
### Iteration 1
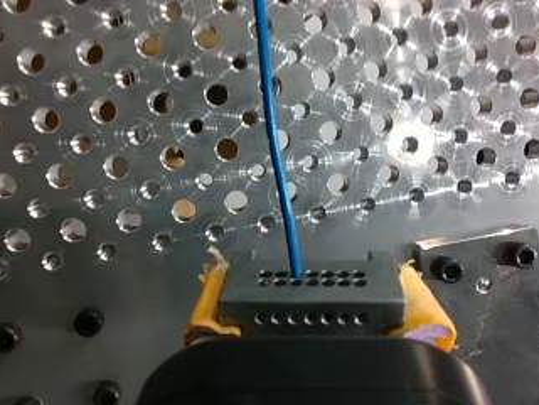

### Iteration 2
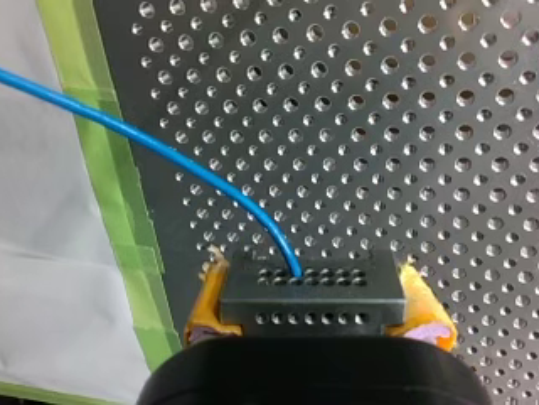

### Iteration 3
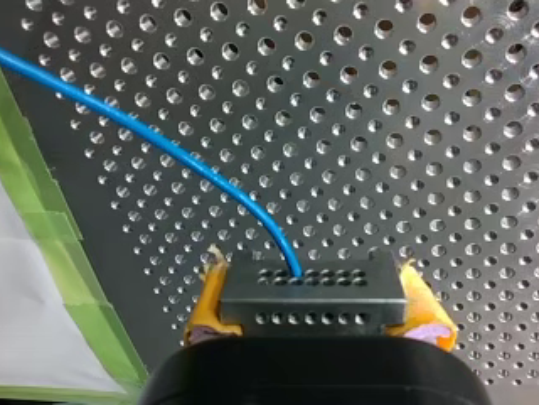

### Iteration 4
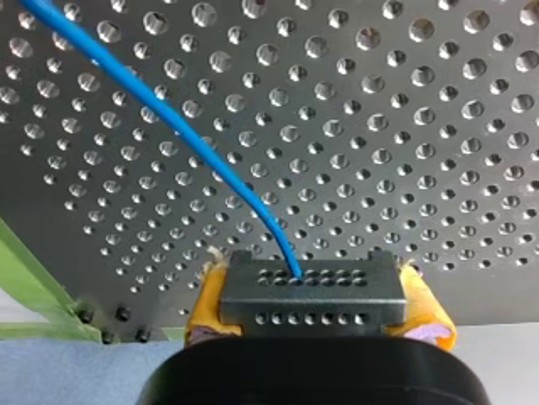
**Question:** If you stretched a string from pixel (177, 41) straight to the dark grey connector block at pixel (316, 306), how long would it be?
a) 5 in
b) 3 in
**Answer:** a)

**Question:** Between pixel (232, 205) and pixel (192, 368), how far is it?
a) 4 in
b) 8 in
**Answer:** b)

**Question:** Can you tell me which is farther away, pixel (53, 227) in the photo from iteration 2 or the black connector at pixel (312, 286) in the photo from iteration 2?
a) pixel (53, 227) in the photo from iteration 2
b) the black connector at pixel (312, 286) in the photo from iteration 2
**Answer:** a)

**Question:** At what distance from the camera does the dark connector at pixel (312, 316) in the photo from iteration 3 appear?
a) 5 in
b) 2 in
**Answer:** a)

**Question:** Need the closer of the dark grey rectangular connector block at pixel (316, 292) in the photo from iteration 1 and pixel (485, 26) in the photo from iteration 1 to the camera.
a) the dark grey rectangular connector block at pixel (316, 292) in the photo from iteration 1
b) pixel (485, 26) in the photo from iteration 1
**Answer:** a)

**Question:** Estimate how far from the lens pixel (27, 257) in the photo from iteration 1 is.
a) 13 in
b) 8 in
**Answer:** b)

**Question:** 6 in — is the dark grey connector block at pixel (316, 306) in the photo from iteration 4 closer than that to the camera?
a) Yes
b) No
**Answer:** a)

